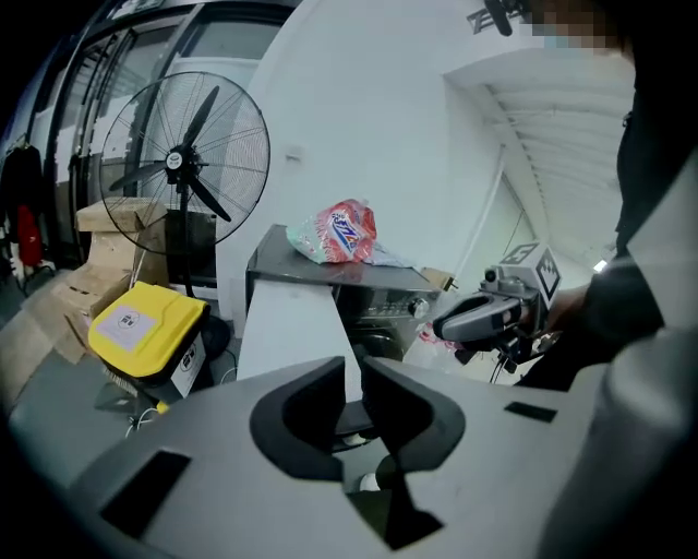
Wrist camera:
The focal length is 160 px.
The surface at 223,302 has a depth from the camera of 39.4 inches.
For the surface at 339,299 versus the surface at 322,140, the deeper object is the surface at 322,140.
The depth at the surface at 352,320 is 17.1 inches.
Along the camera's viewing axis, the surface at 231,301 is 34.2 inches out.
Checking the surface at 371,228 against the surface at 485,161, the farther from the camera turns out to be the surface at 485,161.
